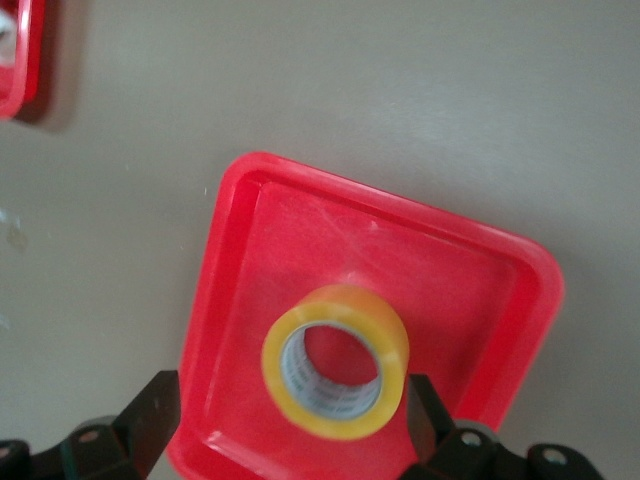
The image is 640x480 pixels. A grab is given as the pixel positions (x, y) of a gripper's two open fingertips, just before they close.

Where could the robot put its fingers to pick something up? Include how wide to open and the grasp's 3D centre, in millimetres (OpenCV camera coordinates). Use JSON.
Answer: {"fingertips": [[272, 312], [313, 339]], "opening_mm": 42, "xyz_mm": [-26, 71, 328]}

